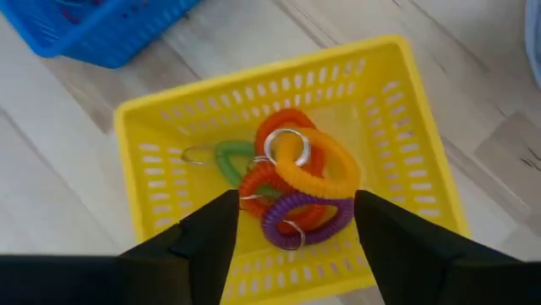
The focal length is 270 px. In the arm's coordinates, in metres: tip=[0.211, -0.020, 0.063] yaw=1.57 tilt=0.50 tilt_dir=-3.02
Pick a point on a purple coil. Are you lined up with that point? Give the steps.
Purple coil: at (290, 202)
Spot straight below the gripper: (295, 197)
Offset right in the picture ≈ -0.003 m
Offset up in the picture ≈ -0.003 m
Picture right, in the arm's axes = (cos(yaw), sin(yaw)) = (cos(1.57), sin(1.57)) = (0.001, 1.000)
Picture up, in the arm's axes = (-sin(yaw), cos(yaw)) = (-1.000, 0.001)
Move = offset right × picture right + offset up × picture up = -0.003 × (0.001, 1.000) + (-0.003) × (-1.000, 0.001) = (0.003, -0.003) m
Target = tip + move = (0.211, -0.020) + (0.003, -0.003) = (0.214, -0.023) m
Length of the move = √(0.003² + (-0.003)²) = 0.004 m
Lined up (within 0.02 m)? 0.004 < 0.02, so yes
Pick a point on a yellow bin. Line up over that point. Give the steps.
Yellow bin: at (352, 84)
Spot straight below the gripper: (295, 197)
Offset right in the picture ≈ 0.036 m
Offset up in the picture ≈ 0.068 m
Picture right, in the arm's axes = (cos(yaw), sin(yaw)) = (cos(1.57), sin(1.57)) = (0.001, 1.000)
Picture up, in the arm's axes = (-sin(yaw), cos(yaw)) = (-1.000, 0.001)
Move = offset right × picture right + offset up × picture up = 0.036 × (0.001, 1.000) + 0.068 × (-1.000, 0.001) = (-0.068, 0.036) m
Target = tip + move = (0.211, -0.020) + (-0.068, 0.036) = (0.143, 0.016) m
Length of the move = √((-0.068)² + 0.036²) = 0.077 m
Lined up before the move (within 0.02 m)? 0.077 ≥ 0.02, so no
